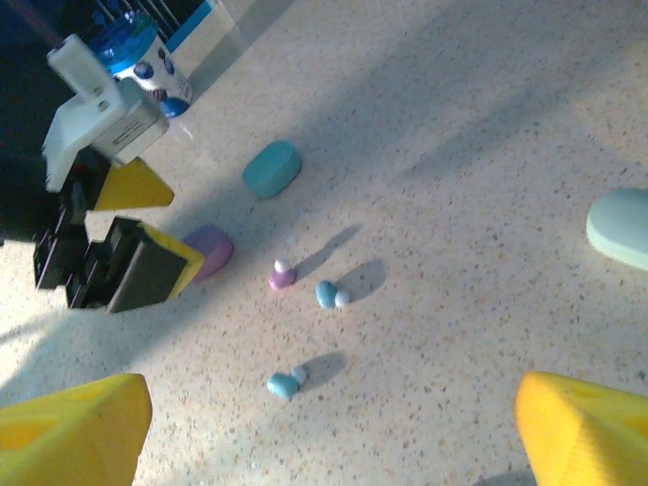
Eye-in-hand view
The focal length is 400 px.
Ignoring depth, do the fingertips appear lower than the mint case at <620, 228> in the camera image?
Yes.
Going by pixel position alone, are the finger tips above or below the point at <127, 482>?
Above.
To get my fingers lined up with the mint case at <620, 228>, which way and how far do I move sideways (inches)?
6.4 inches to the right.
